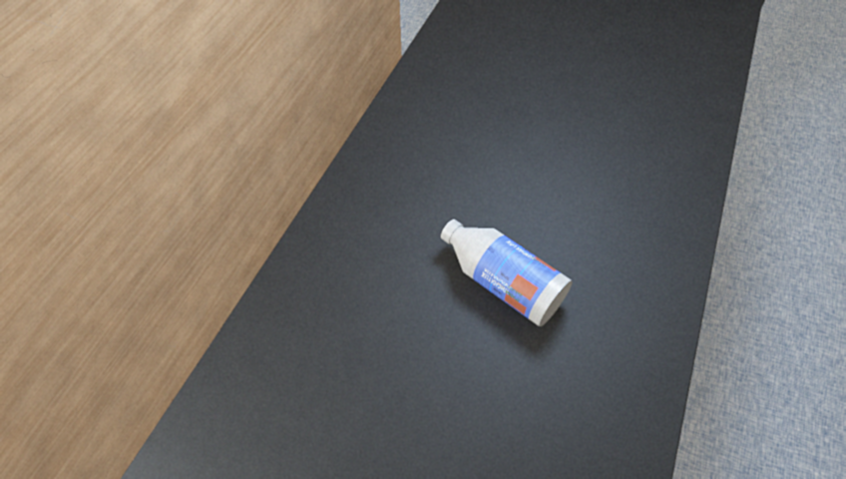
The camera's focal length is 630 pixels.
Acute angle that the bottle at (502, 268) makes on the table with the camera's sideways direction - 41 deg
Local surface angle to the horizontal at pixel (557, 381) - 0 deg
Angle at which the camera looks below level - 55 deg
